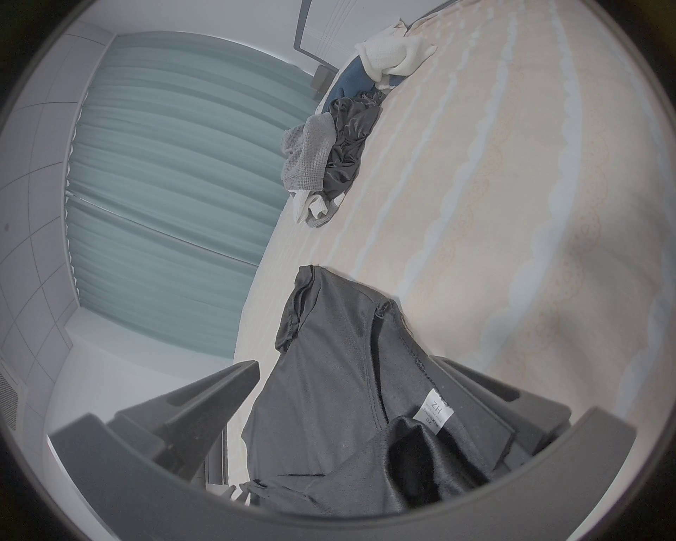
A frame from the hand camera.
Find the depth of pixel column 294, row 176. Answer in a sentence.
The distance between the lens and pixel column 294, row 176 is 28.4 cm.
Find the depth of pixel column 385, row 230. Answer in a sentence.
The distance between the lens and pixel column 385, row 230 is 18.9 cm.
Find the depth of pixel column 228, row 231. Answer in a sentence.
The distance between the lens and pixel column 228, row 231 is 147.7 cm.
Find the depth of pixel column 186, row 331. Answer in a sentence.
The distance between the lens and pixel column 186, row 331 is 181.9 cm.
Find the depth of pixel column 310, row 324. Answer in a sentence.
The distance between the lens and pixel column 310, row 324 is 25.3 cm.
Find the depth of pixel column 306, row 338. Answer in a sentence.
The distance between the lens and pixel column 306, row 338 is 25.3 cm.
